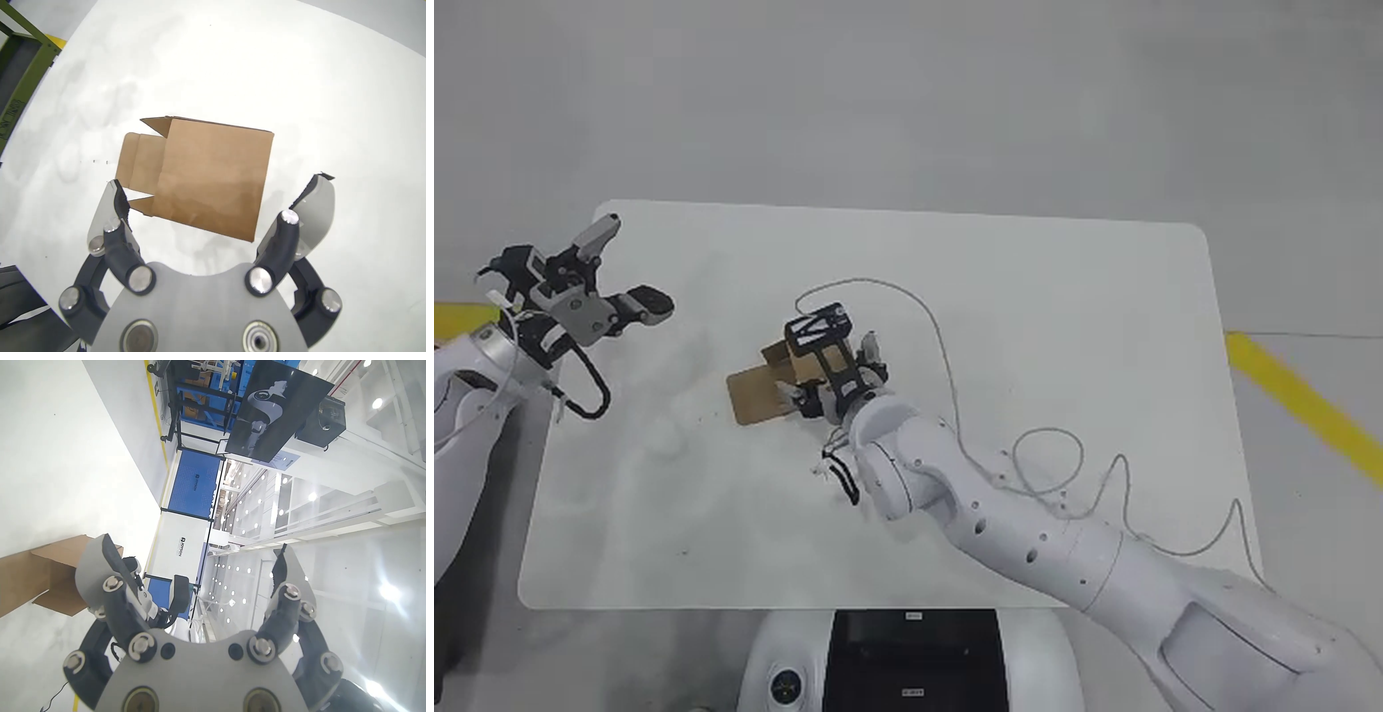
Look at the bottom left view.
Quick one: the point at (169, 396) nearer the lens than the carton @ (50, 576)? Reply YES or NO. NO.
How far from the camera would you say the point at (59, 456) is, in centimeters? 20 cm.
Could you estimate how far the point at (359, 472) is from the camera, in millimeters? 2785 mm.
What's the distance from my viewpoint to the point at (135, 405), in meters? 1.45 m.
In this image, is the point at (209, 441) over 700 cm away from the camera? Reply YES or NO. NO.
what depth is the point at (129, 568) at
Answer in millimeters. 336 mm.
